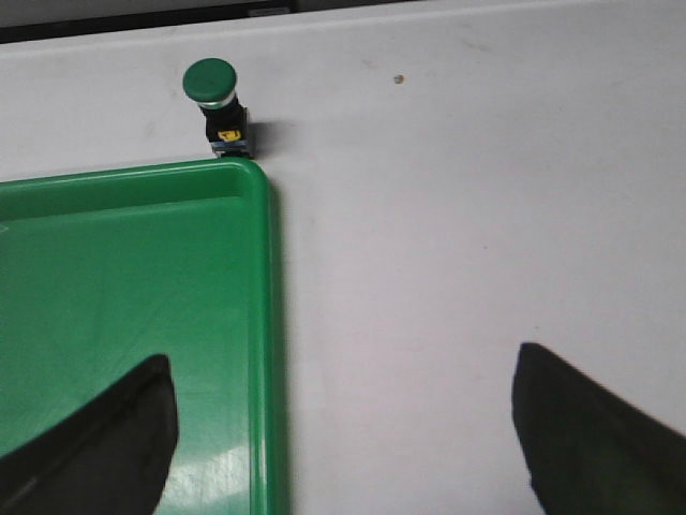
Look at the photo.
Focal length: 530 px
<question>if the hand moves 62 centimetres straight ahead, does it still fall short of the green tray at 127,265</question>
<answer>No.</answer>
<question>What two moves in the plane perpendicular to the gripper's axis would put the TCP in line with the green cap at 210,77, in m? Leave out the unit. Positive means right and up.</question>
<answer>-0.094, 0.051</answer>
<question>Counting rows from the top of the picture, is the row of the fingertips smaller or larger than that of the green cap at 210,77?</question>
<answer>Larger.</answer>
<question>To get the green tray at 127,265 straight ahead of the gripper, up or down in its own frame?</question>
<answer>down</answer>
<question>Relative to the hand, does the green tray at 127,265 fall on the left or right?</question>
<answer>left</answer>
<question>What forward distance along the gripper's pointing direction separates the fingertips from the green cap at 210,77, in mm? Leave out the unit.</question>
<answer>284</answer>
